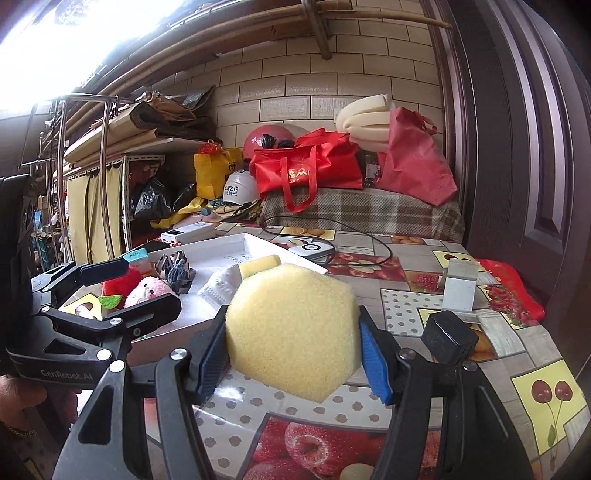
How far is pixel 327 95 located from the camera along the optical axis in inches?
36.59

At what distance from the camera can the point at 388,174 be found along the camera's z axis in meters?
0.700

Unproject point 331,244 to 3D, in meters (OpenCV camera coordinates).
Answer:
(0.090, -0.013, 0.534)

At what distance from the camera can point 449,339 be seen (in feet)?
0.597

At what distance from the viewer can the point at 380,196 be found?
69.7 cm

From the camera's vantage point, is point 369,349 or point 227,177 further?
point 227,177

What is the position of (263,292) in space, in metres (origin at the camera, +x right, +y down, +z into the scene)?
(-0.012, 0.018, 0.095)

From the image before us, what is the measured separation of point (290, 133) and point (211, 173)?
395 mm

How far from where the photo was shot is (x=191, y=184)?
983mm

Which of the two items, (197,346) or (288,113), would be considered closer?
(197,346)

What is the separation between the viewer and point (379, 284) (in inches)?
14.53

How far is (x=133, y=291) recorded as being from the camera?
228mm

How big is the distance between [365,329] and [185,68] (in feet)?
5.639

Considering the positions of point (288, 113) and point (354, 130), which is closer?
point (354, 130)

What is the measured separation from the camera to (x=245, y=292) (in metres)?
0.098

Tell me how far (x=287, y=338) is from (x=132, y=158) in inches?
49.26

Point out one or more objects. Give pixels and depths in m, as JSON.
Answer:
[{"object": "white tray", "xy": [258, 241], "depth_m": 0.454}, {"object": "yellow hexagonal sponge", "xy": [291, 328], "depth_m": 0.089}, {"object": "small grey stand", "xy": [458, 290], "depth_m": 0.276}, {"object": "black adapter", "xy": [448, 338], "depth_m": 0.184}]

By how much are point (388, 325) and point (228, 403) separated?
212 millimetres
